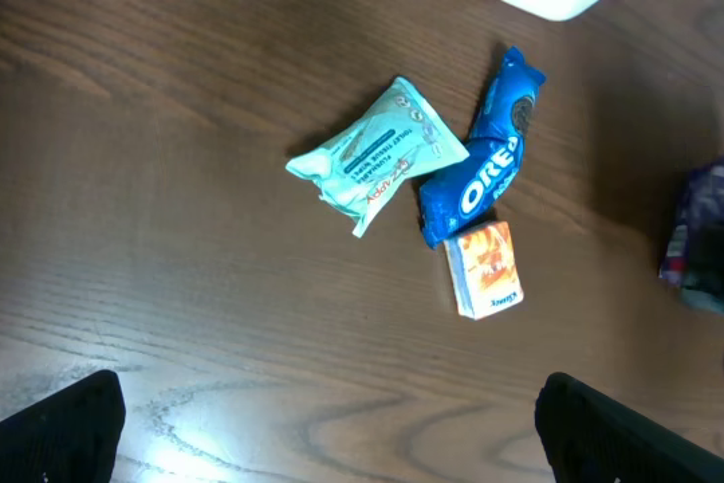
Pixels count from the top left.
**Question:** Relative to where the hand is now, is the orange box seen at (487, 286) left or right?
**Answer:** Looks like right.

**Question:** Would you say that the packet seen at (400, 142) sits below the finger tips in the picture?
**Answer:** No.

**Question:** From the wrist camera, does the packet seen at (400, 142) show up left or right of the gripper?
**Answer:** Right.

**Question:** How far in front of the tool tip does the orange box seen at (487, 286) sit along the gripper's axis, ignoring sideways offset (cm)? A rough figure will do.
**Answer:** Approximately 24 cm.

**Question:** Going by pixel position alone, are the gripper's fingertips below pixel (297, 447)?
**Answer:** No.

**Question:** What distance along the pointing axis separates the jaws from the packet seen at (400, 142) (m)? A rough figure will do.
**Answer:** I'd say 0.25 m.

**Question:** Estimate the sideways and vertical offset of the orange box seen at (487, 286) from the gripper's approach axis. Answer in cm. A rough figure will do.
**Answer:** Move the gripper 13 cm to the right and 12 cm down.

